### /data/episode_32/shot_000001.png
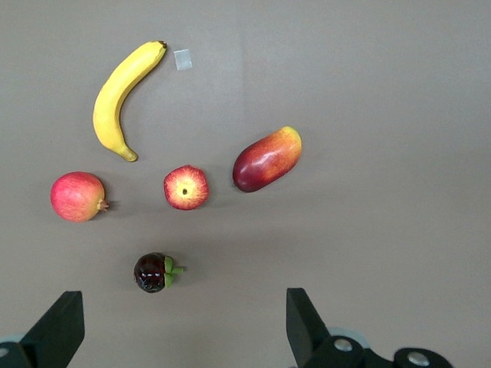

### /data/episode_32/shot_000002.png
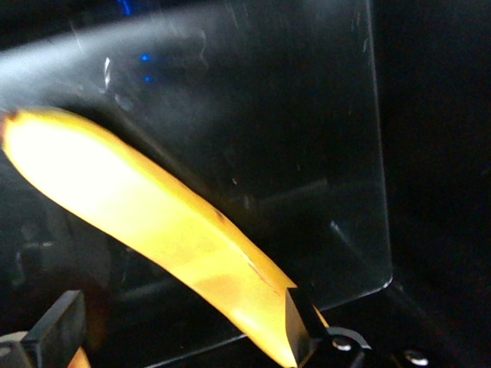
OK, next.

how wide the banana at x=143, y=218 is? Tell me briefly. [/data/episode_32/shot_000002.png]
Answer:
The banana at x=143, y=218: about 3.9 cm.
